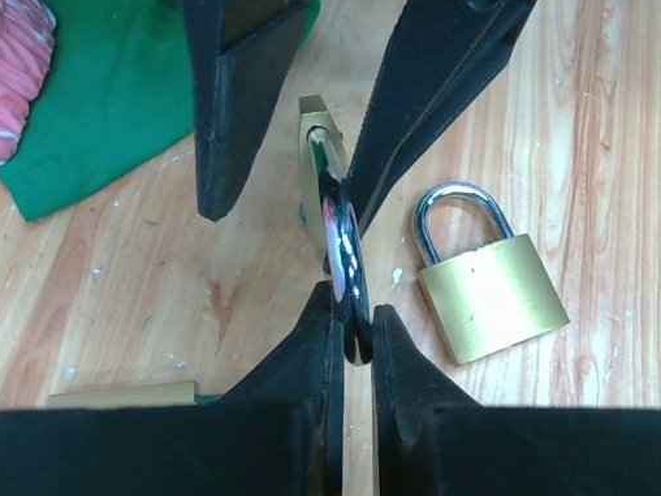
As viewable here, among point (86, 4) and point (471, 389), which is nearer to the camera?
point (471, 389)

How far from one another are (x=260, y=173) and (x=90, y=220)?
0.07m

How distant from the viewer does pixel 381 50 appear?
9.95 inches

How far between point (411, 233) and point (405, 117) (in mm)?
124

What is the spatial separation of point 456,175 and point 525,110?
0.05m

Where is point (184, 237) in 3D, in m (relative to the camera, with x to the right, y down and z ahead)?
(-0.057, -0.004, 0.223)

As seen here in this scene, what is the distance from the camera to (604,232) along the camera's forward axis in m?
0.23

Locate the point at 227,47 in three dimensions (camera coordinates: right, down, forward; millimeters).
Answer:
(-20, -39, 111)

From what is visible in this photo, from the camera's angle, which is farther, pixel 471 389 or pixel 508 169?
pixel 508 169

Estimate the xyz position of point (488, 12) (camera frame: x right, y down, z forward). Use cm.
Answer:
(2.5, -3.8, 8.8)

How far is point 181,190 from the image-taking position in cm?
22.9

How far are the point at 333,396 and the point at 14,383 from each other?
16.4cm

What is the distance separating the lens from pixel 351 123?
9.48 inches

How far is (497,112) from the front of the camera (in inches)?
9.64

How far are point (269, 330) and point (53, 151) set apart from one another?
11.1cm

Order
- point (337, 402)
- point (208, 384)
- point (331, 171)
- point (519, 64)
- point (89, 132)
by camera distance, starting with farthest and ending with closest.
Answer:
1. point (519, 64)
2. point (89, 132)
3. point (208, 384)
4. point (331, 171)
5. point (337, 402)

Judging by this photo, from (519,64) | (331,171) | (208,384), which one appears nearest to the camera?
(331,171)

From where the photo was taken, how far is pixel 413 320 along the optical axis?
0.703 ft

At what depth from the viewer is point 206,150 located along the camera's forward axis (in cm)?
12.4

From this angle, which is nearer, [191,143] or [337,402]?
[337,402]

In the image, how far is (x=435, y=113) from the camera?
13.6 cm

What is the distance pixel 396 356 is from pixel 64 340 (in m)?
0.15

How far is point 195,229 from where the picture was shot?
224 millimetres
